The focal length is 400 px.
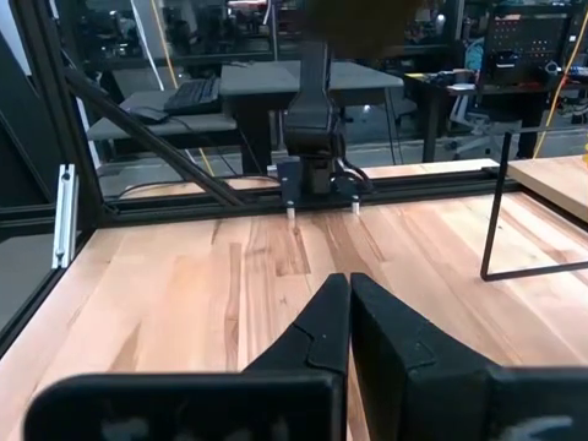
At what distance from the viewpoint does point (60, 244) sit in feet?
1.814

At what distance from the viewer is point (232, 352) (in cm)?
38.1

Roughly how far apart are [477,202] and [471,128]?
9.212ft

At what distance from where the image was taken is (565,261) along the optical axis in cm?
48.0

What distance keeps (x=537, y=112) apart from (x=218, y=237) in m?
2.608

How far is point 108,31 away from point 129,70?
0.314m

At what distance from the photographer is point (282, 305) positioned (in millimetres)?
439

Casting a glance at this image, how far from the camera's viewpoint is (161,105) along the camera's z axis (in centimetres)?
114.7

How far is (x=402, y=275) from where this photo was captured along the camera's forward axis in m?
0.478

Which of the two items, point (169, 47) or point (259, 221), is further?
point (169, 47)

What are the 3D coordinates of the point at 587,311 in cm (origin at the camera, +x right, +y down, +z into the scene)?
(30.9, 9.6, 39.6)

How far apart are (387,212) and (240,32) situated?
3190 millimetres

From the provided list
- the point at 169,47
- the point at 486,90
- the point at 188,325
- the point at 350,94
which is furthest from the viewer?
the point at 169,47

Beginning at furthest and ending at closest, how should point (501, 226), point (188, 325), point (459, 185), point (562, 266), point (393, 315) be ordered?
1. point (459, 185)
2. point (501, 226)
3. point (562, 266)
4. point (188, 325)
5. point (393, 315)

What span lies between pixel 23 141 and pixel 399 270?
9.301ft

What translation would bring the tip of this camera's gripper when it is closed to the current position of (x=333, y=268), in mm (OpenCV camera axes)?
(33, 41, 389)

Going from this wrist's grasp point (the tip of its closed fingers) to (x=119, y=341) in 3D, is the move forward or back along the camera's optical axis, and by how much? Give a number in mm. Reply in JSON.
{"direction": "forward", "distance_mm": 297}

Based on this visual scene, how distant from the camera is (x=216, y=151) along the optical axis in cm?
104.5

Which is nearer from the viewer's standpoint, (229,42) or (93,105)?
(93,105)

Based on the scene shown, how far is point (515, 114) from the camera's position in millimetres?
2579

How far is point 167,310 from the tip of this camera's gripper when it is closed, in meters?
0.379

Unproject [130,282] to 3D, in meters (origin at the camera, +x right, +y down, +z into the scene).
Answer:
(-0.199, 0.076, 0.498)

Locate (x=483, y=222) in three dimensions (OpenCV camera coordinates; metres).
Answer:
(0.287, 0.003, 0.585)

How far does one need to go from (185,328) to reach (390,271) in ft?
0.808

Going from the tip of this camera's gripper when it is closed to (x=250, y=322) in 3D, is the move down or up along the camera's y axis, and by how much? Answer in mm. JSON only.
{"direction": "down", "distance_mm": 87}

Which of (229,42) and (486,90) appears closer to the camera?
(486,90)

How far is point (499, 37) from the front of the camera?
2.121 metres
